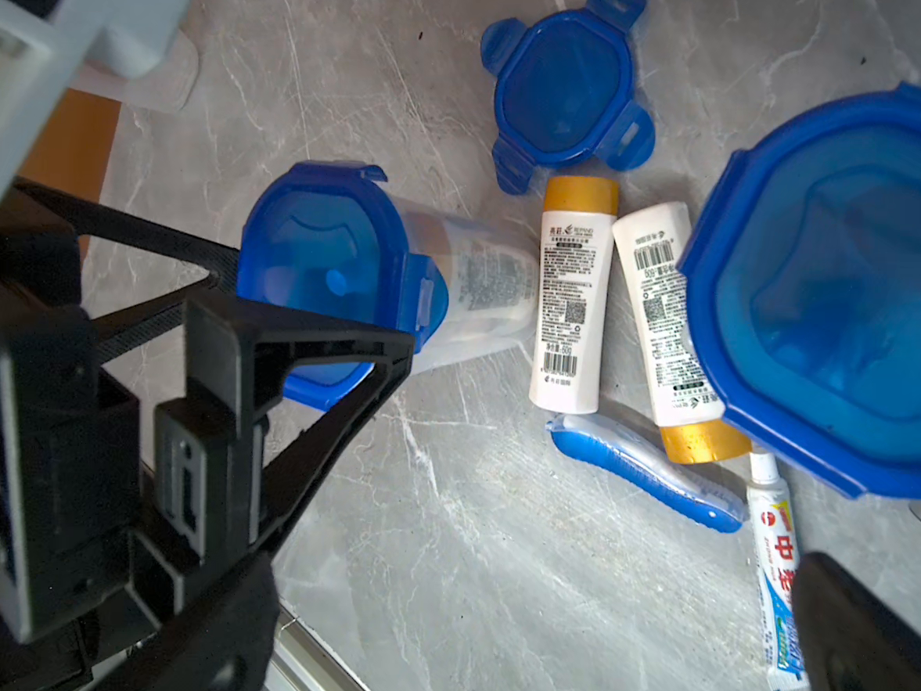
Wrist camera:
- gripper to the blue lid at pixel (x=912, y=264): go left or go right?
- right
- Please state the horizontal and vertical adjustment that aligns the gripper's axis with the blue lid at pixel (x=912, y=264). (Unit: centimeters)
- right by 8.3 cm, up by 3.9 cm
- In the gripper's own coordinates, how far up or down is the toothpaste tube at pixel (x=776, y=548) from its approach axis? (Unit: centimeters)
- down by 12.3 cm
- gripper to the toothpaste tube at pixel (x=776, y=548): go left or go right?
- right
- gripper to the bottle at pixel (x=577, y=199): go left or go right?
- right
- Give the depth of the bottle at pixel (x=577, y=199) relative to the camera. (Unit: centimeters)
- 28.2 cm
